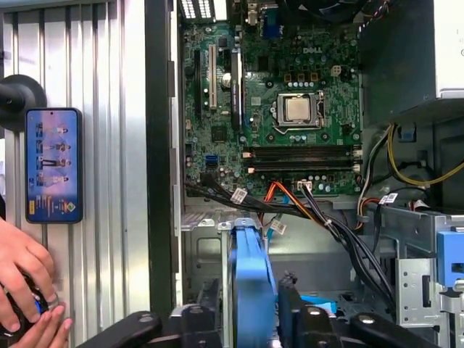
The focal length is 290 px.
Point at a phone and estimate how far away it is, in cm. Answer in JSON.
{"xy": [54, 128], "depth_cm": 40.7}
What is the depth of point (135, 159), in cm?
41.8
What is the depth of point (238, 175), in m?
0.389
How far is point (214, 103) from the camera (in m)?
0.387
